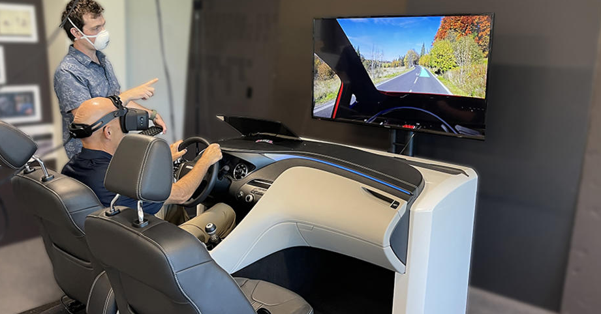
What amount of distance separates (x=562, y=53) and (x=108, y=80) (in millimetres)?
2268

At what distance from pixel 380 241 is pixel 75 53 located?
163 cm

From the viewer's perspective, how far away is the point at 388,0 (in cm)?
306

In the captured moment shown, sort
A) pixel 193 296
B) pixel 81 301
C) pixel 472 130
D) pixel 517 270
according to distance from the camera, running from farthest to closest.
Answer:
pixel 517 270
pixel 472 130
pixel 81 301
pixel 193 296

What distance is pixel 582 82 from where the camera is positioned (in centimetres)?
255

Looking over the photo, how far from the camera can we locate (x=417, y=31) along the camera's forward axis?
243 cm

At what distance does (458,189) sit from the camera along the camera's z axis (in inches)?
81.0

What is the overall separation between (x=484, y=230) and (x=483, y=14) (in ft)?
4.30

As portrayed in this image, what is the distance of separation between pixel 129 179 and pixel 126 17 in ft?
10.5

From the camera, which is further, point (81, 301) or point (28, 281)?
point (28, 281)

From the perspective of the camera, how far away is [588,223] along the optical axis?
2.61 metres

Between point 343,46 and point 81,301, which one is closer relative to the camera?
point 81,301

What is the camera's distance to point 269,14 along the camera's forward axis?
359 cm

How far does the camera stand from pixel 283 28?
3.53 meters

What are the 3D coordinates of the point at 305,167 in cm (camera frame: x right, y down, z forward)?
(2, 5, 215)

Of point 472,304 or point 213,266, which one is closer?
point 213,266

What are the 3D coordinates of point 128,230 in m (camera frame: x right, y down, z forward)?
(-0.42, 0.18, 1.24)

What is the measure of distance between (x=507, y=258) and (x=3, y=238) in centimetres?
339

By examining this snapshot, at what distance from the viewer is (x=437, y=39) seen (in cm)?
237

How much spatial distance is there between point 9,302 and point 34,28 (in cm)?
187

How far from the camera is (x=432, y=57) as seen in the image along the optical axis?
2.40m

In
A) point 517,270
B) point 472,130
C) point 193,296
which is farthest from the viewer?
point 517,270

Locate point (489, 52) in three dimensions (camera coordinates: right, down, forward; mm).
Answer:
(820, -456, 2238)
